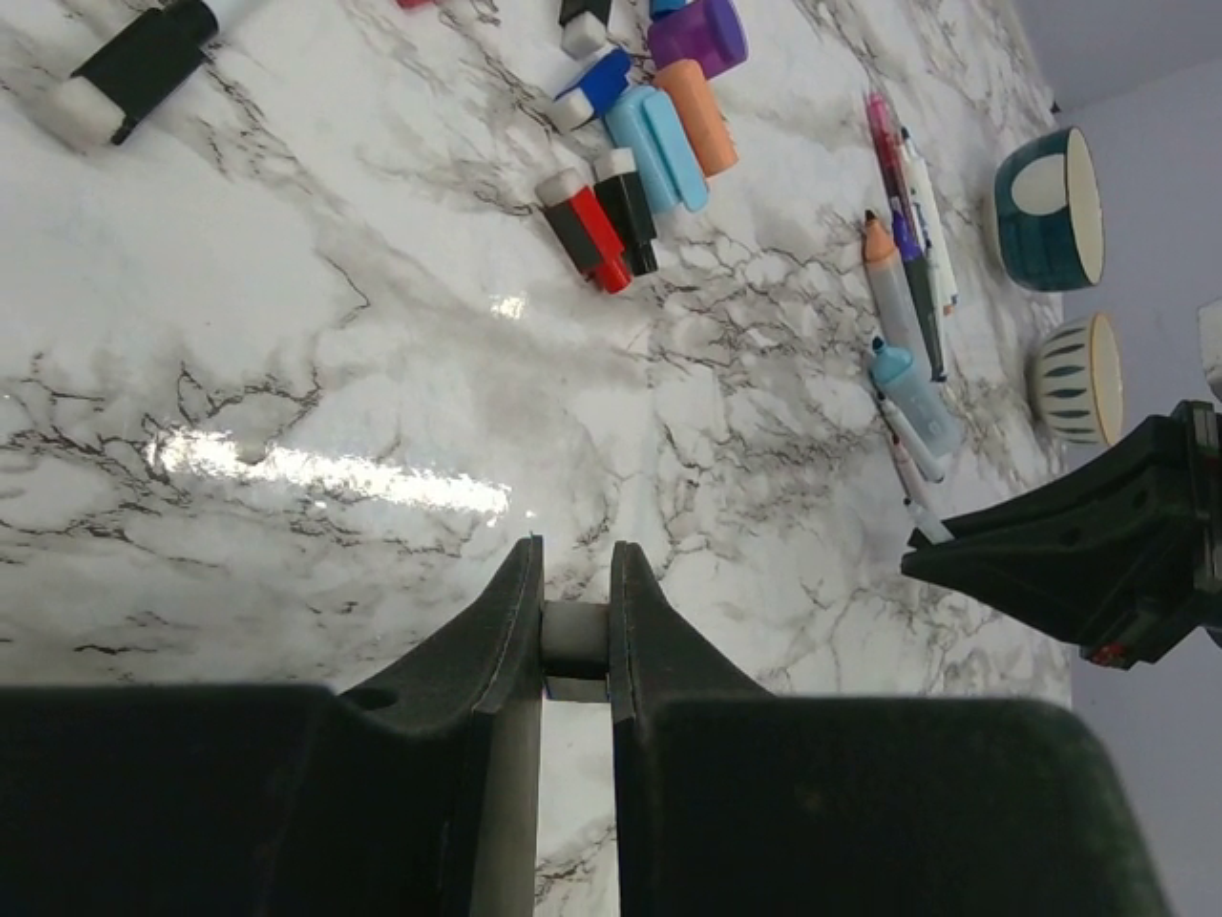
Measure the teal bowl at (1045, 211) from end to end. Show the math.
Physical size: about 10.5 cm
Edge pixels: (1032, 142), (1057, 291)
Size in the image = sqrt((1057 - 1032)^2 + (291 - 142)^2) = 151 px
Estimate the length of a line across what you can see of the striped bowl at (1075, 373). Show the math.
Physical size: about 9.9 cm
Edge pixels: (1076, 319), (1076, 444)
Size in the image = 444 - 319 = 125 px
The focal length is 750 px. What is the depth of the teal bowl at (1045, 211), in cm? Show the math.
Distance from the camera = focal length * physical size / size in the image = 750 * 10.5 / 151 = 52.2 cm
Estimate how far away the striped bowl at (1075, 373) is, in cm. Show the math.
Distance from the camera = focal length * physical size / size in the image = 750 * 9.9 / 125 = 59.4 cm
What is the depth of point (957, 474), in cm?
48.5
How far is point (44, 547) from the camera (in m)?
0.14
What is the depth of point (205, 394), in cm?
15.9
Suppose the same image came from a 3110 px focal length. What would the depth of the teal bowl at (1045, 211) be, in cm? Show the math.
Distance from the camera = focal length * physical size / size in the image = 3110 * 10.5 / 151 = 216.3 cm
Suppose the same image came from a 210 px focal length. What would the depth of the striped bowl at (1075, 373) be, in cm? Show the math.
Distance from the camera = focal length * physical size / size in the image = 210 * 9.9 / 125 = 16.6 cm
